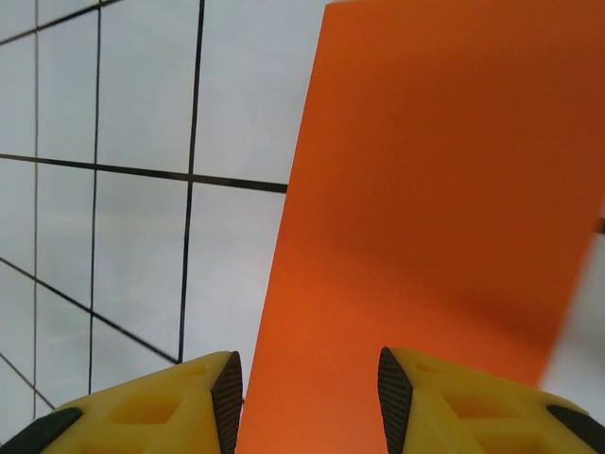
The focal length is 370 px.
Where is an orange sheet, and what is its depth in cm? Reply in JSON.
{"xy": [444, 200], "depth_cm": 11.3}
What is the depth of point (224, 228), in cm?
17.5
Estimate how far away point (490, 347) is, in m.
0.11
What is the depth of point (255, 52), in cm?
15.8
